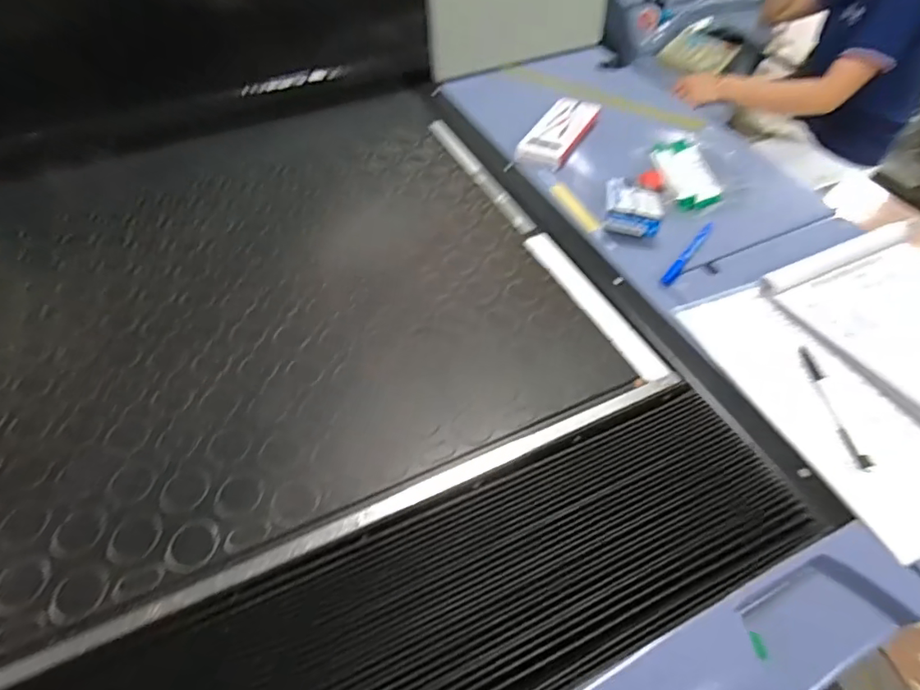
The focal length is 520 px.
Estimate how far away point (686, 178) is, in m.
0.781
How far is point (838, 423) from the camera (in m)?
0.507
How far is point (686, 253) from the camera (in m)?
0.652
